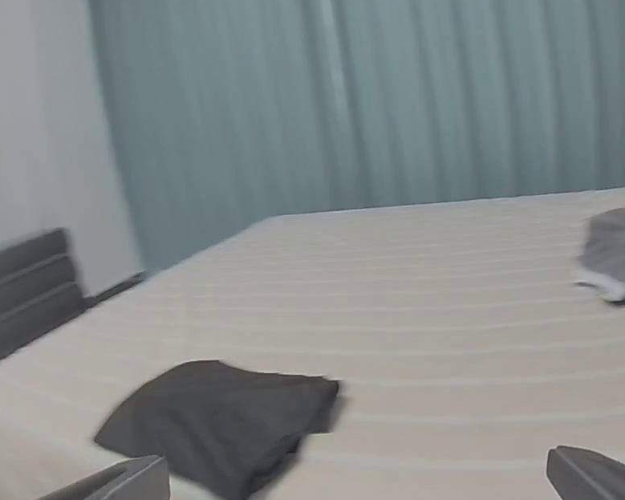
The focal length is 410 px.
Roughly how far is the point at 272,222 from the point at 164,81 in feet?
4.001

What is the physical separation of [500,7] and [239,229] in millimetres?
1795

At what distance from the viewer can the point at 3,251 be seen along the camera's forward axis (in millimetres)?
2001

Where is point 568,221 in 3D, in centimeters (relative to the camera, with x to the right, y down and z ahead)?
(74.3, -8.3, 108.0)

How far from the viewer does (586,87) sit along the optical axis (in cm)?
153.2

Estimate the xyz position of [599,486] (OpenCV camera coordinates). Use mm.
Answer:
(55, 46, 62)

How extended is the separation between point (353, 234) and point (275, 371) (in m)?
0.801

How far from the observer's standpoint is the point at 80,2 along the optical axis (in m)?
2.319

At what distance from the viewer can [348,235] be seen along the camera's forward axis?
137.7 centimetres

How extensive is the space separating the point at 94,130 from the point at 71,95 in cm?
26.8

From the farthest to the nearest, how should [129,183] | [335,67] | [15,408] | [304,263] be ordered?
[129,183] → [335,67] → [304,263] → [15,408]

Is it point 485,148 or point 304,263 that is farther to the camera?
point 485,148

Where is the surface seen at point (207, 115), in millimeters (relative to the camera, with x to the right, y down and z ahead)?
(-602, -760, 2284)

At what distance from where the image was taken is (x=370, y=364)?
0.615 meters

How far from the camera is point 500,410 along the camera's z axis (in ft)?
1.486

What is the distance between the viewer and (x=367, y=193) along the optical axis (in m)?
2.085

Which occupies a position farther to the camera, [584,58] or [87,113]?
[87,113]

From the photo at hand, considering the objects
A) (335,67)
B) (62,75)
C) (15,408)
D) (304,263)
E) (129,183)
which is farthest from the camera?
(129,183)

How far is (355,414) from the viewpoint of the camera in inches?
20.08

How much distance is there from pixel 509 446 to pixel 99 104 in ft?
9.597

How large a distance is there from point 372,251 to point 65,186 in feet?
6.852

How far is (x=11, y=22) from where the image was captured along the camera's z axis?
6.750 feet

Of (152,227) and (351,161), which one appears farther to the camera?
(152,227)
